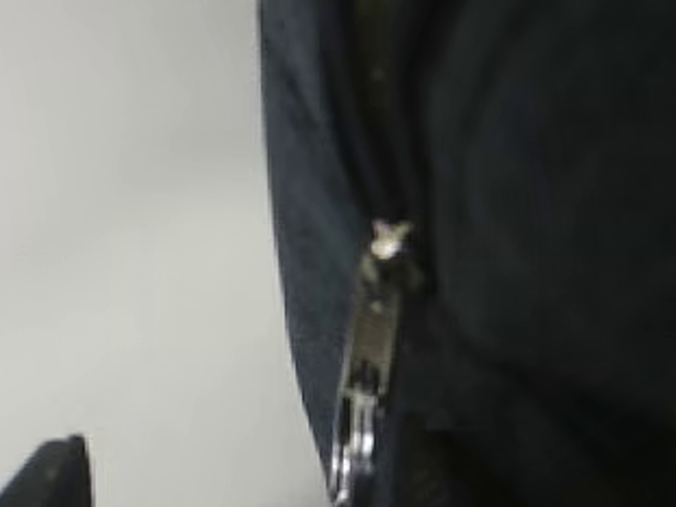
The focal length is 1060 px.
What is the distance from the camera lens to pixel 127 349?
0.642 ft

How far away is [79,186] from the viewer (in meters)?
0.223

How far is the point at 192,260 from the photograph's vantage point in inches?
8.24

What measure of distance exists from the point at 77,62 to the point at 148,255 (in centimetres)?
6.3

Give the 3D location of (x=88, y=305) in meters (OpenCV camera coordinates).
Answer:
(-0.048, 0.010, 0.203)

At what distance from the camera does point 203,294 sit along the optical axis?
0.204 m

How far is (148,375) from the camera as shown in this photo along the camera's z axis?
0.630ft

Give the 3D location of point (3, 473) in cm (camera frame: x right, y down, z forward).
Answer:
(-5.8, 3.8, 18.0)

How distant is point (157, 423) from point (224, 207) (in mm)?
52

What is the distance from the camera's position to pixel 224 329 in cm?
19.9

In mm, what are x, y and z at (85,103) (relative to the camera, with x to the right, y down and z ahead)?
(-57, -34, 239)

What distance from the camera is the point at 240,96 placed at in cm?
23.8

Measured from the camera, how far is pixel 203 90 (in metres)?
0.240

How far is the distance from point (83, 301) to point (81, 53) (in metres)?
0.073

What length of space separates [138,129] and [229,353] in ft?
0.210

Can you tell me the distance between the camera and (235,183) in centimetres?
22.2
